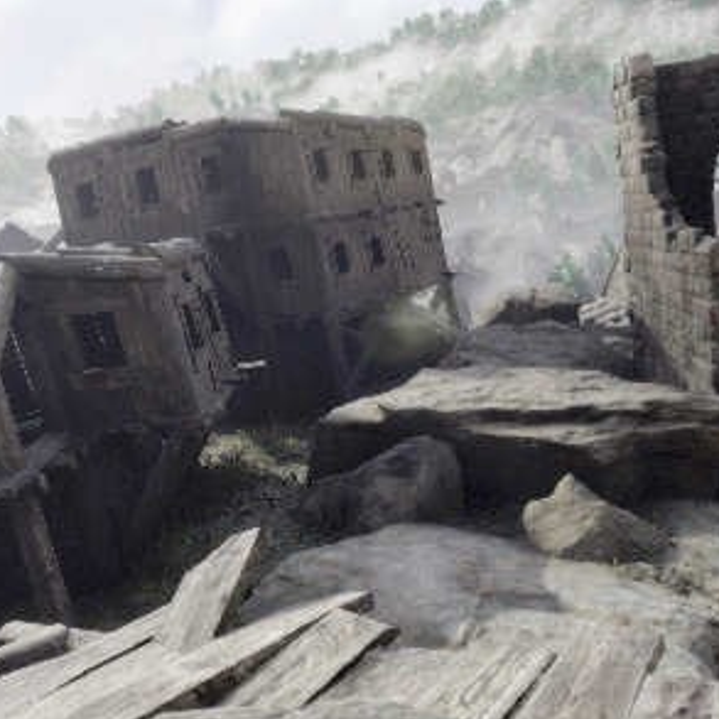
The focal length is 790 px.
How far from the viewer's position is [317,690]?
12.9ft

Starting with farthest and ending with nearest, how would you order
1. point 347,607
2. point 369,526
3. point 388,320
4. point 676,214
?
1. point 388,320
2. point 676,214
3. point 369,526
4. point 347,607

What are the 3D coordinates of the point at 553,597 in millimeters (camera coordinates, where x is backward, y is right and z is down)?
(-9713, 2509, 3080)

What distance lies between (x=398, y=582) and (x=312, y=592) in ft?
4.36

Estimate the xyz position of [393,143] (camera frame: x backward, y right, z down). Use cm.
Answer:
(-2817, 130, -741)

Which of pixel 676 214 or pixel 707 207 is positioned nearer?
pixel 676 214

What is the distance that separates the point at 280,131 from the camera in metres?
23.0

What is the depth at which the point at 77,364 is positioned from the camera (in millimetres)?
13804

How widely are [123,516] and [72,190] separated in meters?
12.2

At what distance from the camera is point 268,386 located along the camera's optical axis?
2463cm

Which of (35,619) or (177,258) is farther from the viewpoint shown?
(177,258)

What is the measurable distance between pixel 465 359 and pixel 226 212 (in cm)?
842

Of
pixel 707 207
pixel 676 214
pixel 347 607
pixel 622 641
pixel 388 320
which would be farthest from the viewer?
pixel 388 320

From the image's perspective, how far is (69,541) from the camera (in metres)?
14.2

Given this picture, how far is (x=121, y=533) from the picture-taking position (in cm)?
1510

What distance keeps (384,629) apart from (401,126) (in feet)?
85.9

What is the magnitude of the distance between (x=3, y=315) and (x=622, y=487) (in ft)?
34.7

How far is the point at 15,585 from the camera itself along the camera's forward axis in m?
14.2

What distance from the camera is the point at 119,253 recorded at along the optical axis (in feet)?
51.6

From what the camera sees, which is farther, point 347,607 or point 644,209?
point 644,209

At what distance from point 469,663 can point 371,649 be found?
2.20 feet

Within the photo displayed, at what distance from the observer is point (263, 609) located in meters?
11.4

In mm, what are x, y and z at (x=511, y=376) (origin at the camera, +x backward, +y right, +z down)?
(-16411, 3250, 407)
